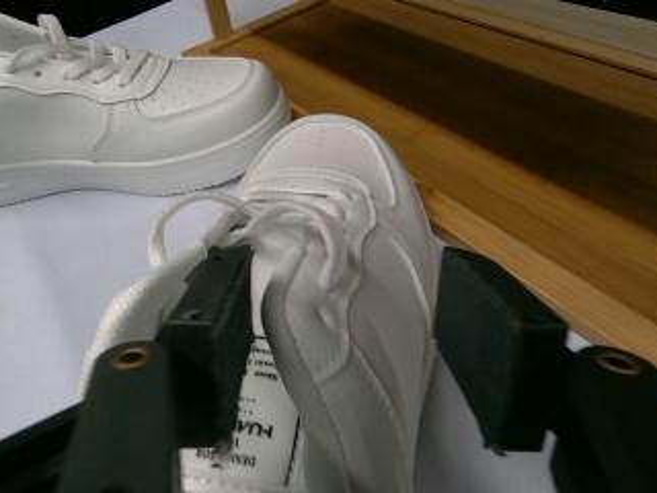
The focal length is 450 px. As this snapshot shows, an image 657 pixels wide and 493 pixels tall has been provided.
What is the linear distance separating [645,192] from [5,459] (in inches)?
11.62

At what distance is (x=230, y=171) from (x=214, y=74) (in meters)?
0.06

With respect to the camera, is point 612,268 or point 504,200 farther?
point 504,200

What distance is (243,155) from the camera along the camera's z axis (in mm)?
286

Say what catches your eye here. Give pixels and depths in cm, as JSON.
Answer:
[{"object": "three-tier bamboo shoe rack", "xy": [532, 132], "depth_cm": 29.5}]

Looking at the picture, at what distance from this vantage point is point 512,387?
0.07 meters

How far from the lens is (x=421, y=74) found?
1.167 feet

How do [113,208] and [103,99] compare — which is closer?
[103,99]

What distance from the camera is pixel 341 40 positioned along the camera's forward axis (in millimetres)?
413

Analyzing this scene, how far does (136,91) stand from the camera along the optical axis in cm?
26.3

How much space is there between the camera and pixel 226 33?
1.434 ft

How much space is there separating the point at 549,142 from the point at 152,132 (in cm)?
24.6

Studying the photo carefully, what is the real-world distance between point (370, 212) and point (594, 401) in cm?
11.5

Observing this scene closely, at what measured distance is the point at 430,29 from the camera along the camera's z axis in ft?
1.33

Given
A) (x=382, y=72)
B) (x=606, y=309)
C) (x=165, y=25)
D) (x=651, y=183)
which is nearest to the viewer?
(x=606, y=309)

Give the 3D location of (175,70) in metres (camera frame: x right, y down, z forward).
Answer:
(-0.098, -0.112, 0.278)

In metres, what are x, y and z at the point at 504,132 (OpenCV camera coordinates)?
(0.114, -0.075, 0.299)

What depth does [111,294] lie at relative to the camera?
0.25m
